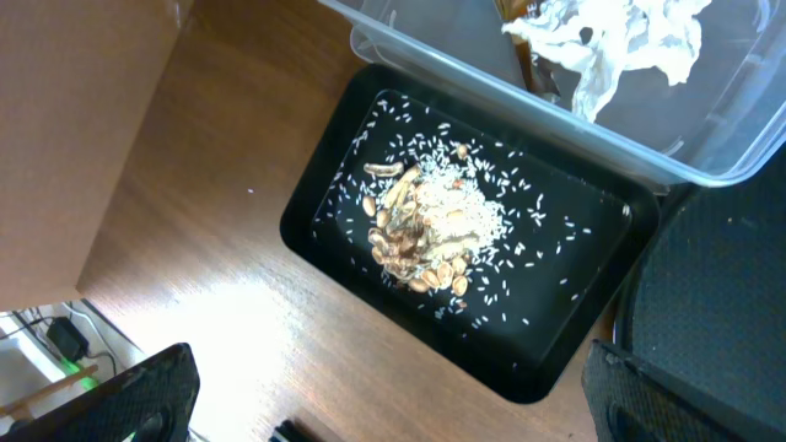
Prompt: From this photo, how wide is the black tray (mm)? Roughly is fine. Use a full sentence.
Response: To fit around the black tray, the fingers should spread 200 mm.

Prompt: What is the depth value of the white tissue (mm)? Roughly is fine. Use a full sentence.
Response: Seen from the camera, the white tissue lies at a depth of 279 mm.

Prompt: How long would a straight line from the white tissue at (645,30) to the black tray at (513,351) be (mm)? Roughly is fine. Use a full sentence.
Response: The vector from the white tissue at (645,30) to the black tray at (513,351) has a length of 266 mm.

